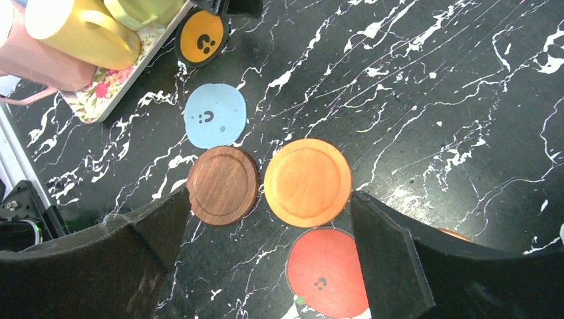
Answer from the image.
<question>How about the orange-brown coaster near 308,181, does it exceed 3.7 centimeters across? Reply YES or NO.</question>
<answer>YES</answer>
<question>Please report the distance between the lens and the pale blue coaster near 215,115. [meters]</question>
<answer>0.347 meters</answer>
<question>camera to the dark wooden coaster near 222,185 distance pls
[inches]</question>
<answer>12.6 inches</answer>
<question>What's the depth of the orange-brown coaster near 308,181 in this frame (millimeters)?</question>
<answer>289 millimeters</answer>
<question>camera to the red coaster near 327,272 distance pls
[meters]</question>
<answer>0.271 meters</answer>
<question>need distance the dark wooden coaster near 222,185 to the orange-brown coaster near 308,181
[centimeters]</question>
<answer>9.8 centimeters</answer>
